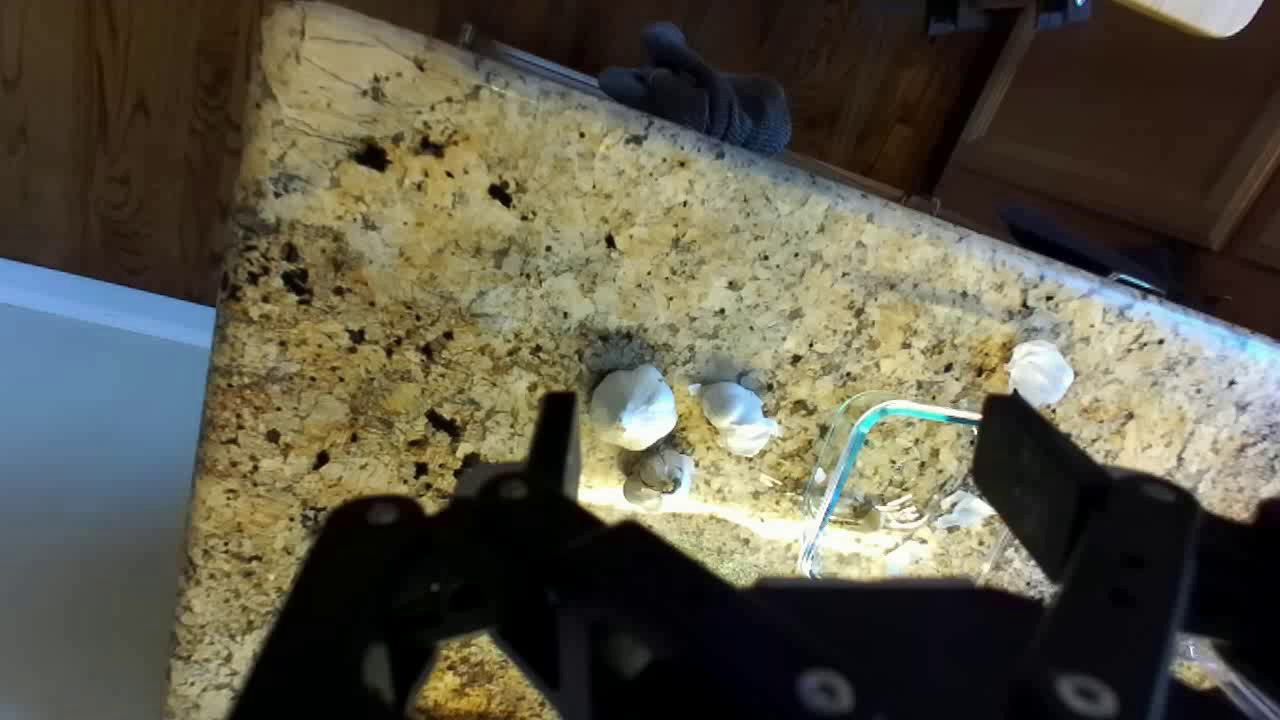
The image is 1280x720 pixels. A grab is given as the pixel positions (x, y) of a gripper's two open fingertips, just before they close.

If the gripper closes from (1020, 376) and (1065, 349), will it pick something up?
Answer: Yes

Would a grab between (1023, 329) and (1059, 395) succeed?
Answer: Yes

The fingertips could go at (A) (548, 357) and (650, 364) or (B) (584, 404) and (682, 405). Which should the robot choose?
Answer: B

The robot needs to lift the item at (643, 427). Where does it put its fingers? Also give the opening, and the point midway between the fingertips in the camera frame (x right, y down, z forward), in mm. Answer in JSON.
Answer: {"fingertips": [[579, 420], [684, 387]], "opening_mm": 80, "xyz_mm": [-9, 30, 529]}

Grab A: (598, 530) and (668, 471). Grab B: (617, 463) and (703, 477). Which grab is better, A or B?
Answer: B

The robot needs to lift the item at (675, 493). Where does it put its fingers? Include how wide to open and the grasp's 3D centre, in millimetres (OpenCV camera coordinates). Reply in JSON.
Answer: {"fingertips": [[619, 501], [698, 448]], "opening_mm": 73, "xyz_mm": [10, 86, 558]}

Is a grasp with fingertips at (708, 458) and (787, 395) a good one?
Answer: Yes

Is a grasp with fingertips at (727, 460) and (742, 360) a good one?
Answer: Yes

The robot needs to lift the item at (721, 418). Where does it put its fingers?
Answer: [[700, 433], [767, 387]]

